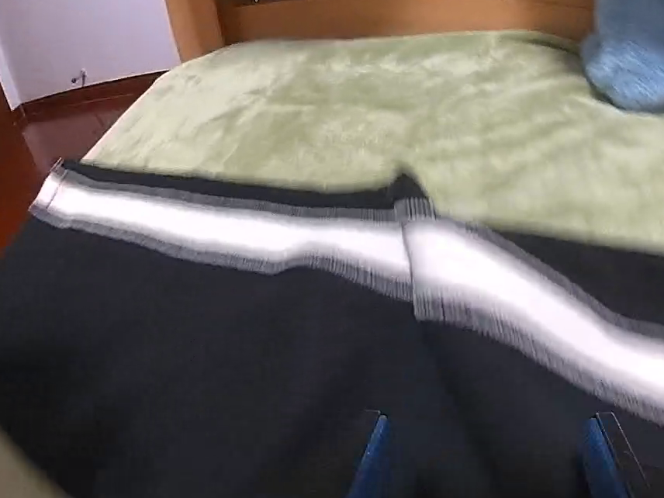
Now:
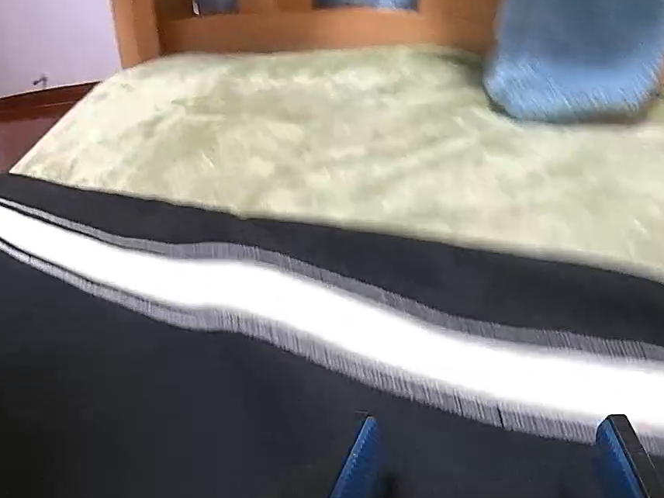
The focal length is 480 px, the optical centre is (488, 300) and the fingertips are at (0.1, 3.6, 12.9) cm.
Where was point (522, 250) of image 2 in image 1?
[659, 249]
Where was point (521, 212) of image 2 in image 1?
[651, 207]
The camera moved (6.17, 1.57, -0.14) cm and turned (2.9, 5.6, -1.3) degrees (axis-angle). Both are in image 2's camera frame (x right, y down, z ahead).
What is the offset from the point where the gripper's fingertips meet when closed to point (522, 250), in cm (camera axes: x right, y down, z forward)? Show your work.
Match in image 1: (659, 249)
Lens distortion: too large to triangulate
Depth by eye ≈ 31.4 cm
Right of the camera = (x - centre x) · depth / focal length = (522 - 488) · 31.4 / 480 = 2.2 cm
Down from the camera = (y - centre y) · depth / focal length = (250 - 300) · 31.4 / 480 = -3.3 cm
Offset = (right, down, depth) - fingertips = (2.2, -3.3, 31.4) - (0.1, 3.6, 12.9) = (2.1, -6.9, 18.5) cm
Between the fingers? no
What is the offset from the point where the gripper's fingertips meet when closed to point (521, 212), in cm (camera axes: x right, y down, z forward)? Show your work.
Match in image 1: (651, 207)
Lens distortion: too large to triangulate
Depth by eye ≈ 34.1 cm
Right of the camera = (x - centre x) · depth / focal length = (521 - 488) · 34.1 / 480 = 2.3 cm
Down from the camera = (y - centre y) · depth / focal length = (212 - 300) · 34.1 / 480 = -6.3 cm
Offset = (right, down, depth) - fingertips = (2.3, -6.3, 34.1) - (0.1, 3.6, 12.9) = (2.2, -9.9, 21.2) cm
Between the fingers? no
